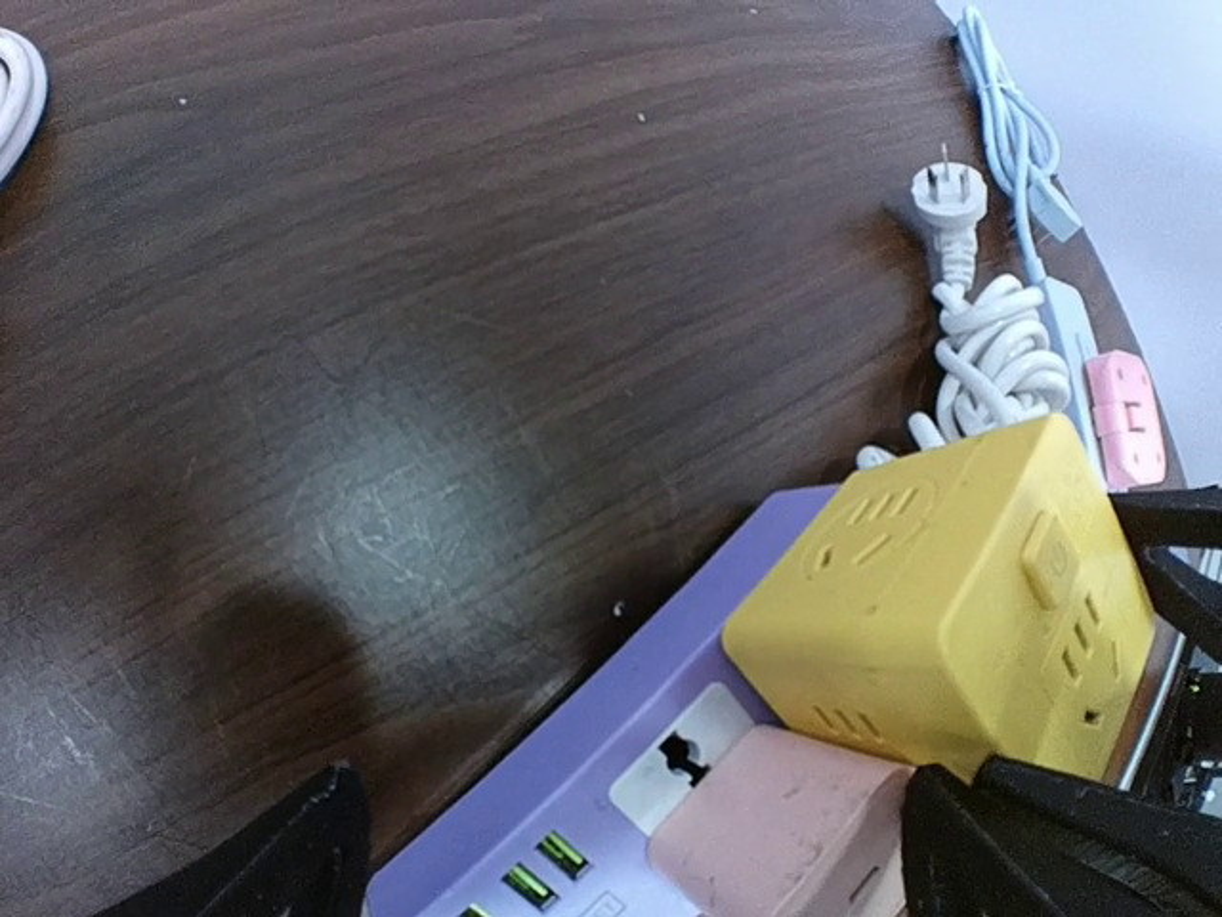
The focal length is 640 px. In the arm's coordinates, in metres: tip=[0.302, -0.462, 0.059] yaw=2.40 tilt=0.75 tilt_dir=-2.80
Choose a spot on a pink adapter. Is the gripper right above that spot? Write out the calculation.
Pink adapter: at (787, 831)
Where the gripper would land: (576, 773)
Error right in the picture ≈ 0.028 m
Error up in the picture ≈ -0.007 m
Picture right, in the arm's axes = (cos(yaw), sin(yaw)) = (cos(2.40), sin(2.40)) = (-0.737, 0.675)
Picture up, in the arm's axes = (-sin(yaw), cos(yaw)) = (-0.675, -0.737)
Move = error right × picture right + error up × picture up = 0.028 × (-0.737, 0.675) + (-0.007) × (-0.675, -0.737) = (-0.016, 0.024) m
Target = tip + move = (0.302, -0.462) + (-0.016, 0.024) = (0.286, -0.438) m
Distance to move = √((-0.016)² + 0.024²) = 0.029 m
Lined up (within 0.02 m)? 0.029 ≥ 0.02, so no
